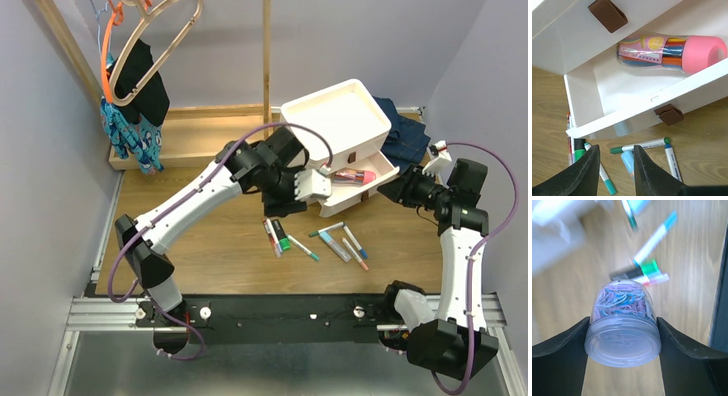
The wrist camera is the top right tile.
> How far must the end effector move forward until its tips are level with the pink-capped bottle at (672, 52), in centimetres?
13.2
> Which side would I find the pink-capped bottle at (672, 52) on relative to my fingers, left or right?
right
> Tell me if the open drawer at (720, 72) is further right than the fingers. Reply YES or NO.
YES.
